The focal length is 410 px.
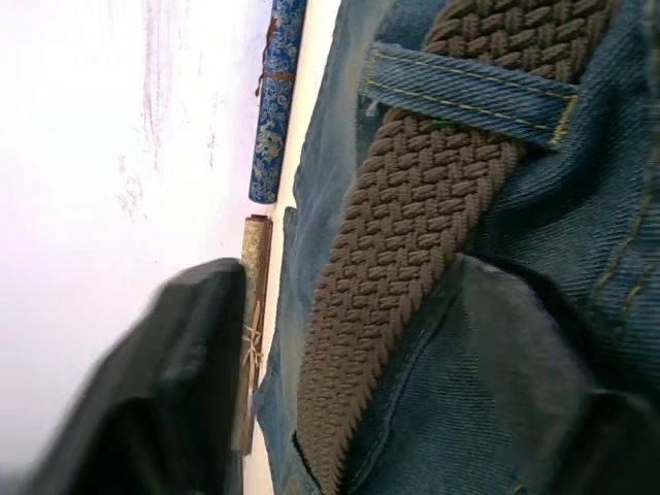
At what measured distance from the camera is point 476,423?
0.099 meters

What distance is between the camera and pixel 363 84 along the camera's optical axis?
0.103 metres

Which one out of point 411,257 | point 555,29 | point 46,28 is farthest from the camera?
point 46,28

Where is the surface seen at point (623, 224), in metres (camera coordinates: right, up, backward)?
(0.054, 0.004, -0.074)

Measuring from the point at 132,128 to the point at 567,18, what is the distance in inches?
26.29

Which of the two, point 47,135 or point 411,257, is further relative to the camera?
point 47,135

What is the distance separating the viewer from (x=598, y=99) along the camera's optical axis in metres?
0.075

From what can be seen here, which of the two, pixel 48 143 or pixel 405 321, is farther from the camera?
pixel 48 143

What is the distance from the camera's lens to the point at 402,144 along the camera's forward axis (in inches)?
3.81

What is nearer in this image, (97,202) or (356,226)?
(356,226)

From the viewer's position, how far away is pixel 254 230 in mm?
665

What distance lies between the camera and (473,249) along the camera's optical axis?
0.326ft

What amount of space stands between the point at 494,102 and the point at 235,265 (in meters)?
0.066

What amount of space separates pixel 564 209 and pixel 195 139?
0.647 m

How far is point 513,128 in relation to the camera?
8.4 centimetres

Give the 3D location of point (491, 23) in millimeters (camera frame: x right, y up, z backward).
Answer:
(33, 45, -82)

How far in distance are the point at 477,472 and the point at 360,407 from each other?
40 millimetres

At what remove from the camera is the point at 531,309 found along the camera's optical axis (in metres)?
0.069

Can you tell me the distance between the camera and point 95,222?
0.691 metres

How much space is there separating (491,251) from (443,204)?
0.055ft

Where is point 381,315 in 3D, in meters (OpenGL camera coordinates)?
(0.014, -0.020, -0.113)

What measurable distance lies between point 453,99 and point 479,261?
36 mm

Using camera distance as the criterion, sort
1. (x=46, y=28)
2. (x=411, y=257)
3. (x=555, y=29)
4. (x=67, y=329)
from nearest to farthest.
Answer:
(x=555, y=29)
(x=411, y=257)
(x=46, y=28)
(x=67, y=329)
